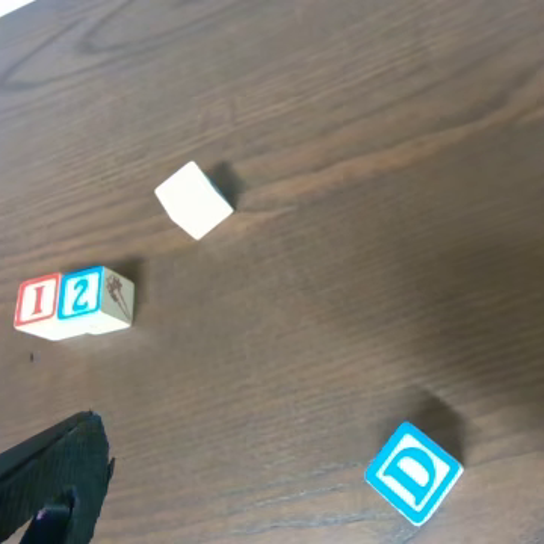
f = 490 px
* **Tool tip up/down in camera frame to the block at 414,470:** down
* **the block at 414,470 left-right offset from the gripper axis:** 0.031 m to the right
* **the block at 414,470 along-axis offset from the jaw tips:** 0.077 m
